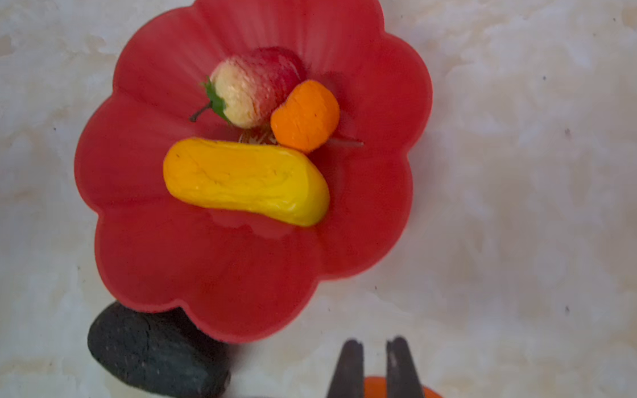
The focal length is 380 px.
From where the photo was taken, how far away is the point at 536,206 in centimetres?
24.9

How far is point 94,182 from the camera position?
295mm

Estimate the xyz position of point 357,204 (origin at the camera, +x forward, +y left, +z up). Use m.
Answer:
(0.266, -0.029, -0.002)

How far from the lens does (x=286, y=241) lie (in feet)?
0.95

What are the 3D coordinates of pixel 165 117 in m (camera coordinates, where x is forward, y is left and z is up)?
(0.323, 0.120, 0.063)

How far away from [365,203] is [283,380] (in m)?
0.12

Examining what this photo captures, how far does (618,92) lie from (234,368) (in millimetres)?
329

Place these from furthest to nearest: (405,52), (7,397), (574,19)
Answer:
(7,397) → (574,19) → (405,52)

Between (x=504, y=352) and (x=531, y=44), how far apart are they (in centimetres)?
21.3

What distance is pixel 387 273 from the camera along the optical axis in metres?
0.27

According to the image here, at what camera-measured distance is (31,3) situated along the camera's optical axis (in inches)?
17.17

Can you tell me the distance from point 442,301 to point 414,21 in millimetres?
210

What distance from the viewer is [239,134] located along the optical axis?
1.055ft

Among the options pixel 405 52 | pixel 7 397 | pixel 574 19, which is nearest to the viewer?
pixel 405 52

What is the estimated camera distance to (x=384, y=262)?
272mm

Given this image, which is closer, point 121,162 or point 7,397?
point 121,162

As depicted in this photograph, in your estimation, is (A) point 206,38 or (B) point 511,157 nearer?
(B) point 511,157

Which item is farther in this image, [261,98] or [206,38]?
[206,38]

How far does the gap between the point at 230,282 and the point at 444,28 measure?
0.802 ft

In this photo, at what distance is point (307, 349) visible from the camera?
0.28 metres

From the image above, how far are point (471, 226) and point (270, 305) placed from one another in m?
0.14

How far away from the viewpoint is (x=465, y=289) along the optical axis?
0.25 m

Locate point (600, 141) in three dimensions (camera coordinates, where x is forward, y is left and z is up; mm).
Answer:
(245, -200, 38)
